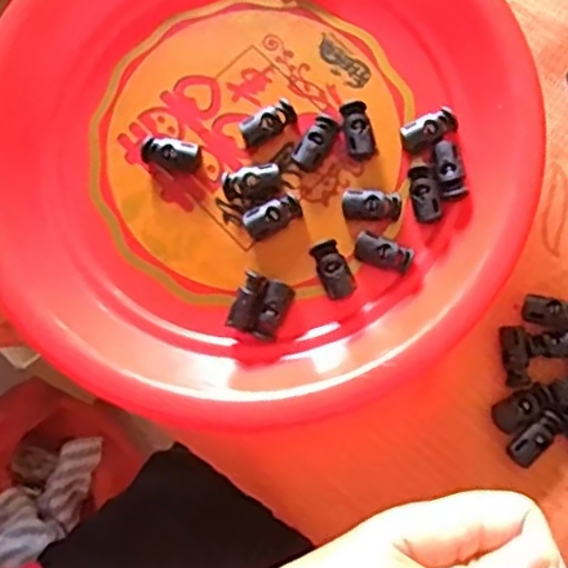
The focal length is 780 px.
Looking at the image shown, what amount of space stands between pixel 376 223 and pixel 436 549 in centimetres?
15.3

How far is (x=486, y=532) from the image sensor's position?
0.27 m

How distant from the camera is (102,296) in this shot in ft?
1.20

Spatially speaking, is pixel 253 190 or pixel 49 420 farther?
pixel 49 420

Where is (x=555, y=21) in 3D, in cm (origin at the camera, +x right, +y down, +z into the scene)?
(14.0, -13.6, 38.5)

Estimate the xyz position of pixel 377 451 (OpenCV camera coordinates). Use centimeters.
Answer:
(4.3, 7.6, 35.7)

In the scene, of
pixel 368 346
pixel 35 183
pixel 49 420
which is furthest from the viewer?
pixel 49 420

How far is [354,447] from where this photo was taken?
0.36 meters

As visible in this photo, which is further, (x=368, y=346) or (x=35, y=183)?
(x=35, y=183)

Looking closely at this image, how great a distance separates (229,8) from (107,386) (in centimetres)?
19.4

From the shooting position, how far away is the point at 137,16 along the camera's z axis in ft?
1.29

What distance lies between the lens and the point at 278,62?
0.38 metres

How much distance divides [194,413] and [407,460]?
0.10 m

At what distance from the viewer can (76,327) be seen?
1.156 feet

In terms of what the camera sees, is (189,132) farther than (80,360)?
Yes

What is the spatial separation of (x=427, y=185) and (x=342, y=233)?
0.04m

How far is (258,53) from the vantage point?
382 mm

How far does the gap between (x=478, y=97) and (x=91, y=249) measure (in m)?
0.20

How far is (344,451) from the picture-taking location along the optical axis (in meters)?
0.36

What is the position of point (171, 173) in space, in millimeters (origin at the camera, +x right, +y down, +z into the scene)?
(-53, -53, 375)

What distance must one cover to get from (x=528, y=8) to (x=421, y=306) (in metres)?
0.17

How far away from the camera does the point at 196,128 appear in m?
0.38

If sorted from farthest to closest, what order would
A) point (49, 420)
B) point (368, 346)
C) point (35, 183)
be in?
point (49, 420)
point (35, 183)
point (368, 346)
